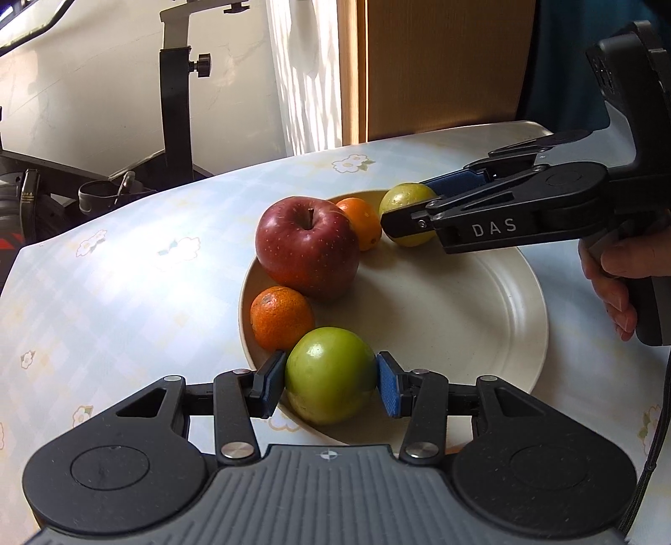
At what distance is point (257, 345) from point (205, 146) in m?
0.90

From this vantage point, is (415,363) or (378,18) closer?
(415,363)

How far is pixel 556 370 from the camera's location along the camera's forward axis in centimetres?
16.7

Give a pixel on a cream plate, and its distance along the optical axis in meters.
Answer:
(462, 301), 0.200 meters

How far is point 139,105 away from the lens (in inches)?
26.28

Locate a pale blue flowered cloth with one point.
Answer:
(126, 294)

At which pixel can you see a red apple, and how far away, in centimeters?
(308,246), 16.5 centimeters

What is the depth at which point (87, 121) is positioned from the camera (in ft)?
2.01

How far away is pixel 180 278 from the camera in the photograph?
233 mm

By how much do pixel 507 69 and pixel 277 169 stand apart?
0.40 meters

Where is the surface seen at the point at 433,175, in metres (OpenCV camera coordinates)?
(0.107, -0.113, 0.301)

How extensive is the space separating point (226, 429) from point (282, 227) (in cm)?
12.1

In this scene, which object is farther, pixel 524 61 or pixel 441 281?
pixel 524 61

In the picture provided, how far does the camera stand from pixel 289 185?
30.1 cm

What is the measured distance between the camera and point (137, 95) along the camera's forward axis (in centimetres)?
64.1

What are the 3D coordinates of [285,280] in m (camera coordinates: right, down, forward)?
(-0.025, -0.002, 0.174)

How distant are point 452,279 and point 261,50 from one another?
86.7 centimetres

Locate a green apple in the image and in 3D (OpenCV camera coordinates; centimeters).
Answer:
(329, 378), at (0.0, 3.9, 12.4)

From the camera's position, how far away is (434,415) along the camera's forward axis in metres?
0.07

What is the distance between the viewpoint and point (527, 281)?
0.637 ft

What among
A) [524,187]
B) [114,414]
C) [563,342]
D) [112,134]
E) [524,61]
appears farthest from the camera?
[112,134]
